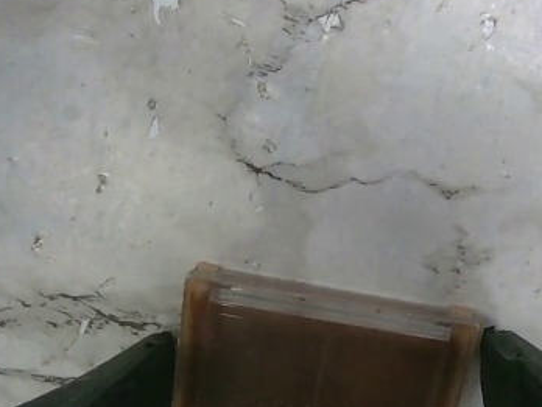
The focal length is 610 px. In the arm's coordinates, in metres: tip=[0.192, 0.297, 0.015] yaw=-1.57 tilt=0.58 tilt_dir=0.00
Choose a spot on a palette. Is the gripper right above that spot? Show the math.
Palette: pixel (315, 404)
Going straight down, the gripper lands at: (336, 347)
Gap right in the image ~ -0.005 m
Gap up in the image ~ -0.011 m
Image right, in the arm's axes = (cos(yaw), sin(yaw)) = (cos(-1.57), sin(-1.57)) = (0.001, -1.000)
Image up, in the arm's axes = (-sin(yaw), cos(yaw)) = (1.000, 0.001)
Move = gap right * image right + gap up * image up = -0.005 * (0.001, -1.000) + (-0.011) * (1.000, 0.001) = (-0.011, 0.005) m
Target = tip + move = (0.192, 0.297) + (-0.011, 0.005) = (0.181, 0.302) m
Length of the move = sqrt((-0.011)**2 + 0.005**2) = 0.012 m
Lined up (within 0.02 m)? 0.012 < 0.02, so yes
